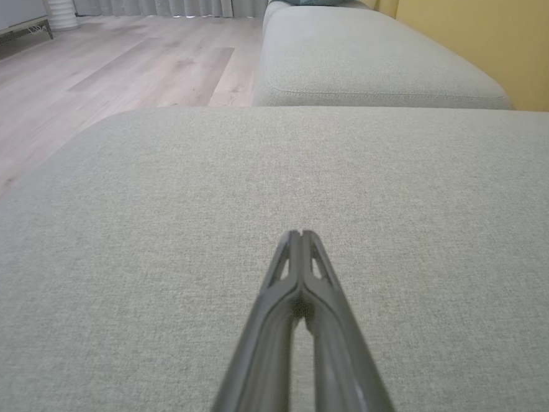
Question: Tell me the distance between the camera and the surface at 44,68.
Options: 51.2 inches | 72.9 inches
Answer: 72.9 inches

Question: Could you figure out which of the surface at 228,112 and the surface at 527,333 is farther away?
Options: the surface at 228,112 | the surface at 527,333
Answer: the surface at 228,112

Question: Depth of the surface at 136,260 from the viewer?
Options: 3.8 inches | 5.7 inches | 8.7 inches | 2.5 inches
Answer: 8.7 inches

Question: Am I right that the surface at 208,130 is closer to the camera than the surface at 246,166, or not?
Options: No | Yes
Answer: No

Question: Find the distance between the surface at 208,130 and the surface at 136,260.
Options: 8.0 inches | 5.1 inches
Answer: 8.0 inches

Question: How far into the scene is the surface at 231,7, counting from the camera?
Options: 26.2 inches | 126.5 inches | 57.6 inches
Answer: 126.5 inches

